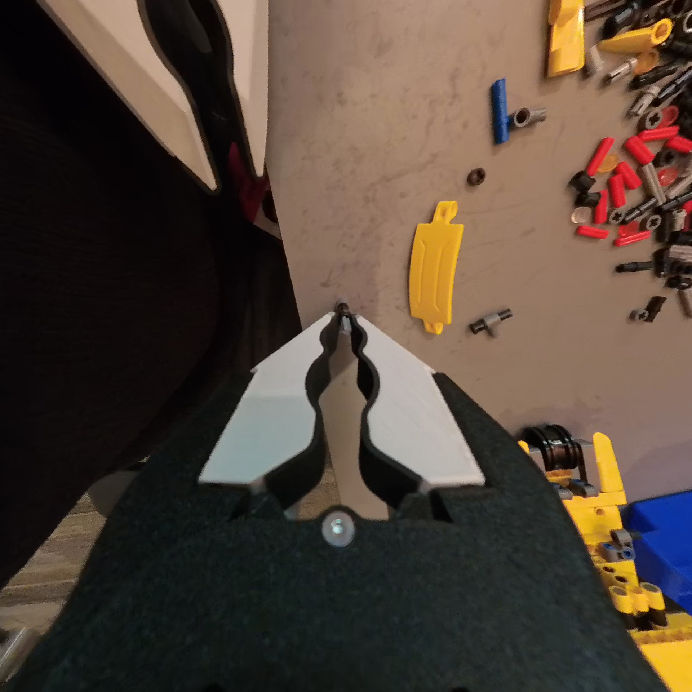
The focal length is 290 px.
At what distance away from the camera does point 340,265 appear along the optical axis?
0.163m

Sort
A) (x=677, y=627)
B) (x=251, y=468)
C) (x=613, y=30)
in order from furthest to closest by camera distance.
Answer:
1. (x=677, y=627)
2. (x=613, y=30)
3. (x=251, y=468)

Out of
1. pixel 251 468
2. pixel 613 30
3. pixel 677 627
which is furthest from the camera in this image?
pixel 677 627

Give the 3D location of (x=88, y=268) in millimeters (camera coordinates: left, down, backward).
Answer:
(122, -37, -138)

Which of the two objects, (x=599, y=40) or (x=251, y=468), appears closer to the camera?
(x=251, y=468)

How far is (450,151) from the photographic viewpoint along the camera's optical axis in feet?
0.462

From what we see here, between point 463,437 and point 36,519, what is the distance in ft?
0.618

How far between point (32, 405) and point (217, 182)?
119 mm

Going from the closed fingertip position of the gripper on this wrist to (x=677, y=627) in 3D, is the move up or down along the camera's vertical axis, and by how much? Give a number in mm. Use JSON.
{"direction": "down", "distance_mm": 156}

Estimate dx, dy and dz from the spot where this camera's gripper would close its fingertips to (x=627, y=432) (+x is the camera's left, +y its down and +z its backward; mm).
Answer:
(-216, 81, -70)

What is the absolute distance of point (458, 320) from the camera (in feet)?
0.589

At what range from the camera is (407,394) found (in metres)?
0.087

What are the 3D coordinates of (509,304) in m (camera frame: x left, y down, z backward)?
(-0.099, -0.025, -0.176)

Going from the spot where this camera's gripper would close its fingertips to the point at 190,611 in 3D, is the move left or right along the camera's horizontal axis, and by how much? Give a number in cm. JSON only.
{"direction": "left", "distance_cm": 2.3}

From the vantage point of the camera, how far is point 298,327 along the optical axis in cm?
29.4

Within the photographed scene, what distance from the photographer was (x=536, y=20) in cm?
12.1

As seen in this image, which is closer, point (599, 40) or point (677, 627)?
point (599, 40)

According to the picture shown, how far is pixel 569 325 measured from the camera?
18.3cm

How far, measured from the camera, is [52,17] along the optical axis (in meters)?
0.074

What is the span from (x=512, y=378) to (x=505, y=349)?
0.025 m

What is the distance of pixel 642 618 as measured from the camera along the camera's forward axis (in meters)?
0.151

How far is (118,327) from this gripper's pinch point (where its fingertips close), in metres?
0.121

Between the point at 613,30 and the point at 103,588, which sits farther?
the point at 613,30

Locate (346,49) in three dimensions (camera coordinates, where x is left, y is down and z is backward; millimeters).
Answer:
(0, -126, -124)

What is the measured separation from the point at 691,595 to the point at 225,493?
1.109ft

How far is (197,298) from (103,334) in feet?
0.219

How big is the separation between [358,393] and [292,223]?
11.4 centimetres
